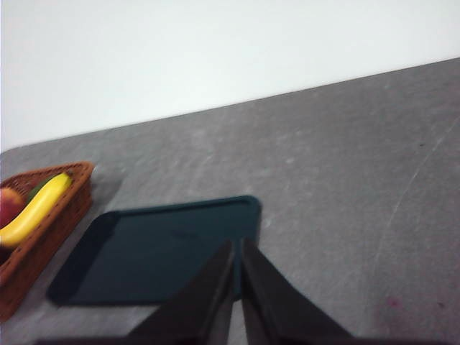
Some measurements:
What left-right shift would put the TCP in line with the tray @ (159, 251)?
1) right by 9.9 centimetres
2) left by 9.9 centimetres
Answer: 2) left by 9.9 centimetres
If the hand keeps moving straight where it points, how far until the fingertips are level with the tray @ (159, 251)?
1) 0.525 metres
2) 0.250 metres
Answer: 2) 0.250 metres
